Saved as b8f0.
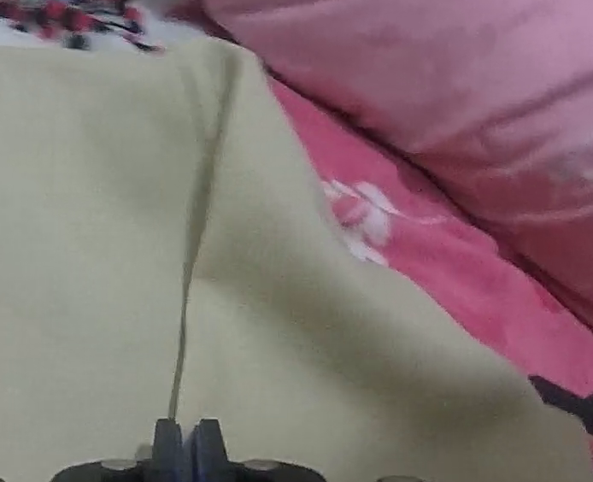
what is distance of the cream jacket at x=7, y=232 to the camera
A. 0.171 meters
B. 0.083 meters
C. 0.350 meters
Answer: A
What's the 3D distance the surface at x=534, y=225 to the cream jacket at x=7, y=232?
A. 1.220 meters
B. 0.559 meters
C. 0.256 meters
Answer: C
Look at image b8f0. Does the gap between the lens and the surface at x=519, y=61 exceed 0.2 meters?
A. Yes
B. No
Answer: A
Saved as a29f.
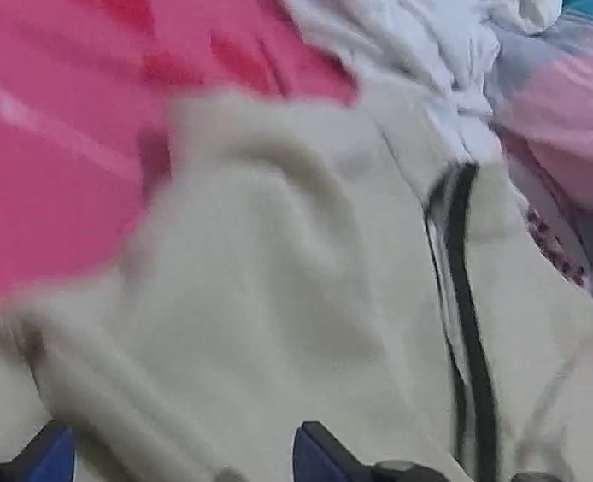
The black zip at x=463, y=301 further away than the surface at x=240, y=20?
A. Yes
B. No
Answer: B
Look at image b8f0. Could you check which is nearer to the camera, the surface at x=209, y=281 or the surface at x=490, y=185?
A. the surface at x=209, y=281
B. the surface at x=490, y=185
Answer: A
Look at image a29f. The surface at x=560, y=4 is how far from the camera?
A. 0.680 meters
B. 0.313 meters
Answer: A
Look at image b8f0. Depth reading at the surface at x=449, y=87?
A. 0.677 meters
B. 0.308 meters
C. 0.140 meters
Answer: B
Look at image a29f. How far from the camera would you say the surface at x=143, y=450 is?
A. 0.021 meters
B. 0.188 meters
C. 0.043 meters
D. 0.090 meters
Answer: B
